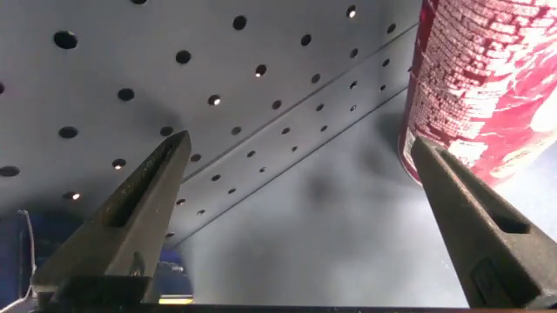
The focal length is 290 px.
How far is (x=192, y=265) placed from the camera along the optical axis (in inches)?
7.21

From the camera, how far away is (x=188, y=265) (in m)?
0.18

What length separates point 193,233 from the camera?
0.632ft

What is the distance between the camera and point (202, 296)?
174 mm

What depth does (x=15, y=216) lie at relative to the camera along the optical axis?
0.11 metres
